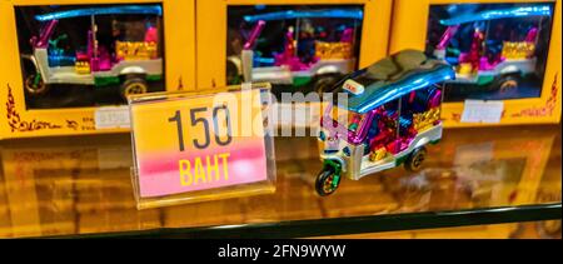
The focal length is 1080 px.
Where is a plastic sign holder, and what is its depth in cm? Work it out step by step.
Position in the image: (202, 145)
Edges: (134, 158), (272, 133)
Apparent size = √((272 - 134)² + (158 - 133)²) = 140 px
Physical size ≈ 9.3 cm
Depth = focal length · physical size / apparent size = 1080 · 9.3 / 140 = 71.7 cm
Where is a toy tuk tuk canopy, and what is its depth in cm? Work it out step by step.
Position in the image: (103, 11)
Edges: (35, 16), (162, 9)
Apparent size = √((162 - 35)² + (16 - 9)²) = 127 px
Physical size ≈ 9.0 cm
Depth = focal length · physical size / apparent size = 1080 · 9.0 / 127 = 76.5 cm
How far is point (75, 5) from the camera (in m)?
0.761
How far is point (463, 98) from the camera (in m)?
0.839
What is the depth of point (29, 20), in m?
0.760
